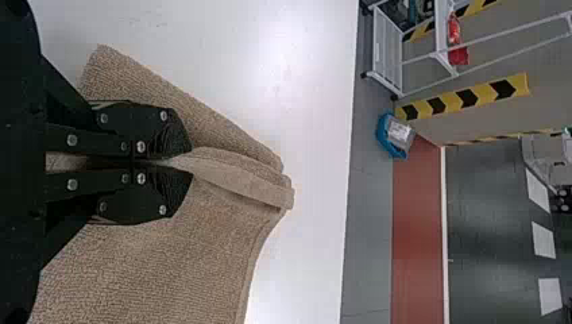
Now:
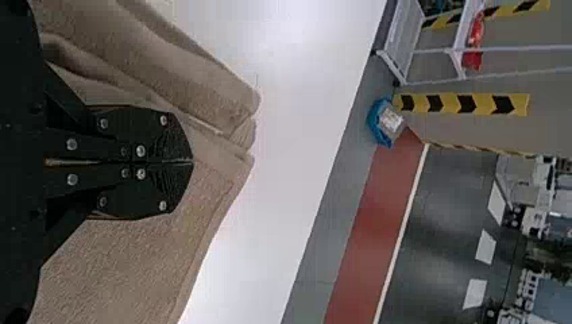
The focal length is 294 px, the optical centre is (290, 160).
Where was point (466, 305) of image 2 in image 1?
[544, 311]
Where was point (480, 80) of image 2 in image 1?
[473, 72]
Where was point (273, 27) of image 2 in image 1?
[267, 58]
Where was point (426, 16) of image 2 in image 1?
[404, 31]
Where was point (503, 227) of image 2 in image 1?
[554, 214]
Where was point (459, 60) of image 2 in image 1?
[446, 60]
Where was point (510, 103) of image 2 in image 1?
[510, 85]
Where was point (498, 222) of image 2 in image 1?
[546, 209]
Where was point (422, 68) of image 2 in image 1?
[414, 76]
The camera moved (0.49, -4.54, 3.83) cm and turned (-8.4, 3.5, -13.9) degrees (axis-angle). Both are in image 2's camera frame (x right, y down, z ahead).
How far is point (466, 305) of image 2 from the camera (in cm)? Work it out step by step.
Same point in image 1: (544, 311)
Lens distortion: small
Corrected for the turn = (544, 311) rotated by (8.4, -3.5, 13.9) degrees = (465, 302)
Disparity in y = 302 - 305 = -3 px, too small to triangulate
Depth by eye ≈ 530.3 cm
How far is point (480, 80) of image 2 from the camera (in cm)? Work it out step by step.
Same point in image 1: (473, 72)
Lens distortion: small
Corrected for the turn = (473, 72) rotated by (8.4, -3.5, 13.9) degrees = (477, 73)
Disparity in y = 73 - 80 = -7 px, too small to triangulate
Depth by eye ≈ 179.1 cm
